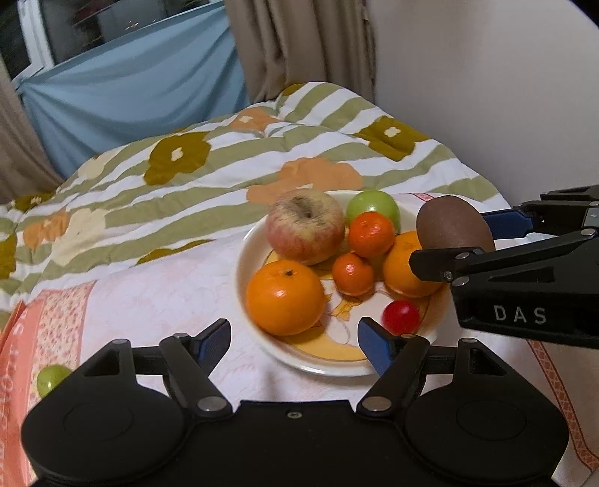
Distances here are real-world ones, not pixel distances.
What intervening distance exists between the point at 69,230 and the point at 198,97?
90.1 cm

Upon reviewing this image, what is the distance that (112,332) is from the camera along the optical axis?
0.829 ft

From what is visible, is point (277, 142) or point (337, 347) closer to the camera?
point (337, 347)

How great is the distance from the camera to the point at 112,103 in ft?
3.295

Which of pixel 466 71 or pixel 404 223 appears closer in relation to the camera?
pixel 404 223

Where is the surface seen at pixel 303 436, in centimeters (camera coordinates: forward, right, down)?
(5.2, 0.2, 3.8)

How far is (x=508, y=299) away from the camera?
7.1cm

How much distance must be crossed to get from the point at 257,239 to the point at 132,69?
1.341 meters

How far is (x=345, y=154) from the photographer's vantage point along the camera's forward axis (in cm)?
70.6

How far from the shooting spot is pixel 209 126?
1024 millimetres

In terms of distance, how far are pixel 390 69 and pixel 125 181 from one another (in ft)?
3.920

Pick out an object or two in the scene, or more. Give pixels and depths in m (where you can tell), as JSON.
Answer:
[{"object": "green apple", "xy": [373, 206]}, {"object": "pale red apple", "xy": [305, 227], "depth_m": 0.228}, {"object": "kiwi", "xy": [453, 229], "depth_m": 0.136}, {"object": "white plate", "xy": [318, 369], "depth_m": 0.178}, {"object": "wall", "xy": [487, 94], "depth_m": 0.609}, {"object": "small red tomato", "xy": [401, 317], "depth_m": 0.195}]

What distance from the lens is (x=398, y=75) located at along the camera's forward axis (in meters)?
0.976

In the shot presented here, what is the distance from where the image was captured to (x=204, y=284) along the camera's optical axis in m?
0.280

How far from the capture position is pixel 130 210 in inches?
27.07

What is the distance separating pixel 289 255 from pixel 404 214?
0.129m

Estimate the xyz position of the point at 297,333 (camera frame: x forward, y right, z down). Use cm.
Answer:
(21.1, 0.2, 5.6)

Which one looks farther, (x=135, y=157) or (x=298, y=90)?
(x=298, y=90)
